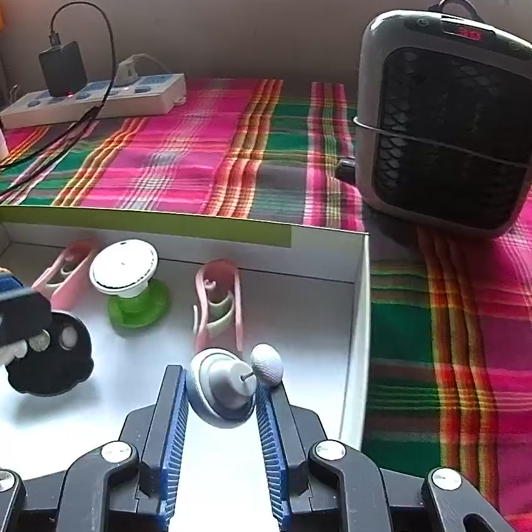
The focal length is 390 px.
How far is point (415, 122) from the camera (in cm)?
17.8
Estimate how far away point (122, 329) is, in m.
0.194
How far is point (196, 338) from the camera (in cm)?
16.9
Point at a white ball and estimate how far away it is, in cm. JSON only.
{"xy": [267, 365], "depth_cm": 10.5}
